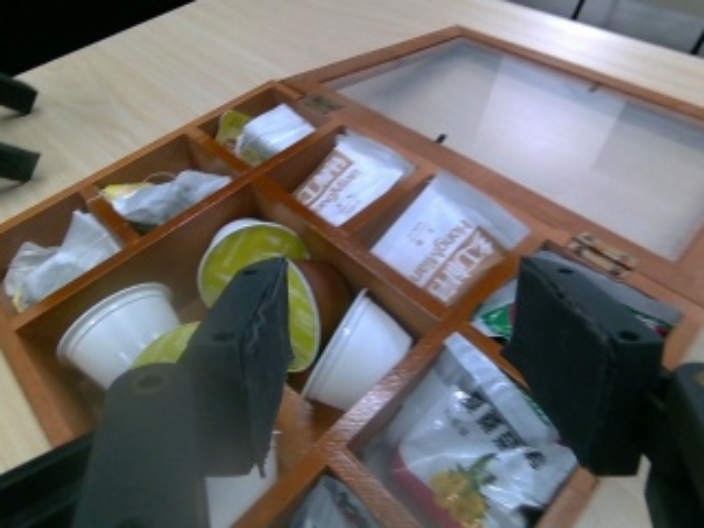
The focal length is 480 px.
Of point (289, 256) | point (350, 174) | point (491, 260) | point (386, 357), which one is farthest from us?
point (350, 174)

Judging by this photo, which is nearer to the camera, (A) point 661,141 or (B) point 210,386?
(B) point 210,386

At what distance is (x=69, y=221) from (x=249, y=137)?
105mm

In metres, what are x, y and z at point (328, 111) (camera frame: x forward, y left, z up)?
(0.277, 0.013, 0.089)

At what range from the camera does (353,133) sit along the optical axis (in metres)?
0.261

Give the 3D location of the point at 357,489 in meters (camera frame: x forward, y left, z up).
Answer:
(0.144, -0.002, -0.068)

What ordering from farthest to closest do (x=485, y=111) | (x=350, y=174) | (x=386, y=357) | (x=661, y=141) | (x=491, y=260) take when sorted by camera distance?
1. (x=485, y=111)
2. (x=661, y=141)
3. (x=350, y=174)
4. (x=491, y=260)
5. (x=386, y=357)

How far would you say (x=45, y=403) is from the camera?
0.559ft

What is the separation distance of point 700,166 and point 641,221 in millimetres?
67

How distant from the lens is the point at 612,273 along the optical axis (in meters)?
0.187

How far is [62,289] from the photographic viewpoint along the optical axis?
205 millimetres

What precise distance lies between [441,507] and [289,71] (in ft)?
1.183

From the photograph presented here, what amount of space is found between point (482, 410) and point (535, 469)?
24mm

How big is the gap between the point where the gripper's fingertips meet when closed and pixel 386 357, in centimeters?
7.4

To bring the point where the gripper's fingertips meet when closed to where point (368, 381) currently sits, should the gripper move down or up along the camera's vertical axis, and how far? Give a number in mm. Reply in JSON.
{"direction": "down", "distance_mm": 35}

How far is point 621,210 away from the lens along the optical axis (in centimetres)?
25.5

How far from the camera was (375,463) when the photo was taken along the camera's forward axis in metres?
0.169

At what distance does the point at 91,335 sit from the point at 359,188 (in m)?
0.140

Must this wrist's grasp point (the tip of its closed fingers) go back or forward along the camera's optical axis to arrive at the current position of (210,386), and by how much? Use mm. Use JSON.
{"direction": "back", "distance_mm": 40}

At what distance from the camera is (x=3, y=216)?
317 millimetres

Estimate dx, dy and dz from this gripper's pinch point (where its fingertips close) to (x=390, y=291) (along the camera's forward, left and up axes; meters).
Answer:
(0.081, -0.005, -0.003)

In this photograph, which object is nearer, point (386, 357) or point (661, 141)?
point (386, 357)

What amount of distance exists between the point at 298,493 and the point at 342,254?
0.098m

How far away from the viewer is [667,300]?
17.7 centimetres

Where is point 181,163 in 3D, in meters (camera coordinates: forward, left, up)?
(0.279, 0.099, 0.058)

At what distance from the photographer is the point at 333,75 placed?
1.046 ft

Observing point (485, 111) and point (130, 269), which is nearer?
point (130, 269)
